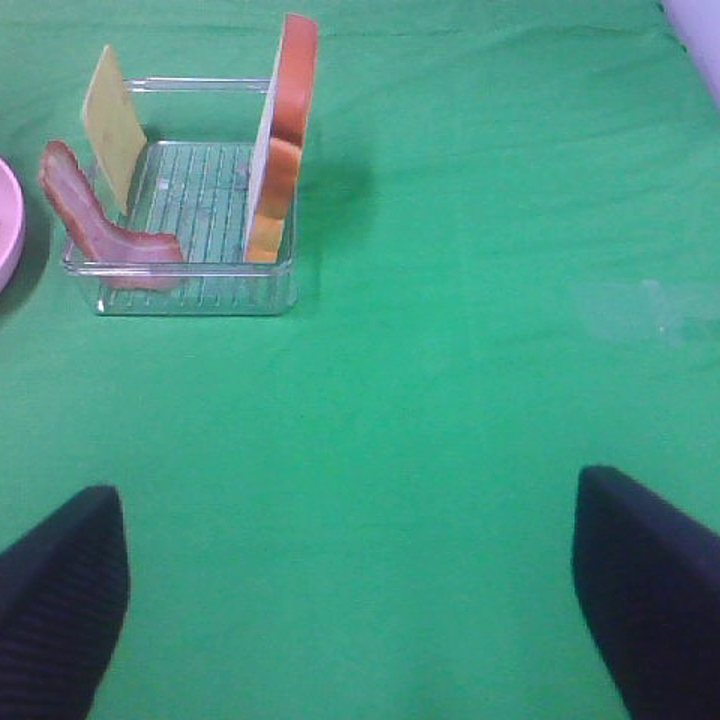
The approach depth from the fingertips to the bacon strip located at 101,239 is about 14 inches.
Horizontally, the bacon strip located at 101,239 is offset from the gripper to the left.
